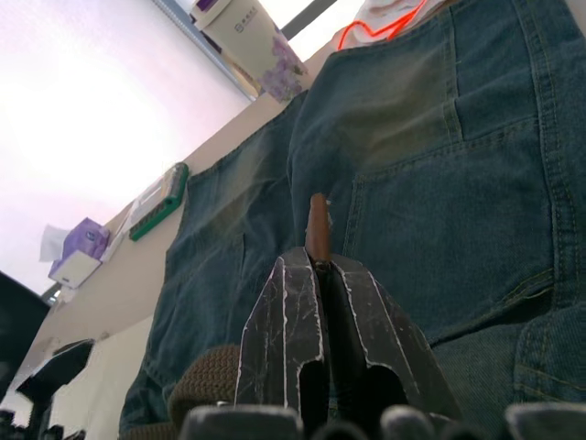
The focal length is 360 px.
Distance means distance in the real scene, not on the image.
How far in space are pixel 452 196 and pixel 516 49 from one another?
0.467 feet

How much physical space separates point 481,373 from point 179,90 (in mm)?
850

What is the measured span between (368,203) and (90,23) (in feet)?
2.601

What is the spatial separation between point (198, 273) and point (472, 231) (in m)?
0.297

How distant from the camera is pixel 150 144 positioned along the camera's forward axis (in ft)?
3.053

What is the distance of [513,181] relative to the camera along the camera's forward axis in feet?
0.730

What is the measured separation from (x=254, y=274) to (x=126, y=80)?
71.2 cm

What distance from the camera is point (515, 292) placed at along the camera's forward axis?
0.186 metres

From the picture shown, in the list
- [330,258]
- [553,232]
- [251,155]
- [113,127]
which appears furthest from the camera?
[113,127]

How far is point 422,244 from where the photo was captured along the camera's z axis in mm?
242

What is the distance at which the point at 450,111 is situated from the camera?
29.1cm

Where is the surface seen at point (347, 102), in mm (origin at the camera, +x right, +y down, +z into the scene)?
(55, -126, 380)

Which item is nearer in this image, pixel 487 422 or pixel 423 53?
pixel 487 422

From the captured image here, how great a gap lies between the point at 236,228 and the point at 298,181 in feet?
0.348

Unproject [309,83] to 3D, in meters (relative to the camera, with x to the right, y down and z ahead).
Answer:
(0.019, -0.194, 0.508)

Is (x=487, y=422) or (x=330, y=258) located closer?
(x=330, y=258)

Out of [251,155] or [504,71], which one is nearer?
[504,71]

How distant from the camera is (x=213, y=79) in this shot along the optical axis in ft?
2.688

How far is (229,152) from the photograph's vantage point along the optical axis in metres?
0.592

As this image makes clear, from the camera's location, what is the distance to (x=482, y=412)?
0.152 m

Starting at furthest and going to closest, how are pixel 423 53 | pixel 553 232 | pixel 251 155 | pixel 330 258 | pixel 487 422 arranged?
pixel 251 155, pixel 423 53, pixel 553 232, pixel 487 422, pixel 330 258

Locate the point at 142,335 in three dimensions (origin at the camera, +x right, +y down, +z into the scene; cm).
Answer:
(-19.2, 14.4, 44.8)

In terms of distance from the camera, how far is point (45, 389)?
10.85 inches
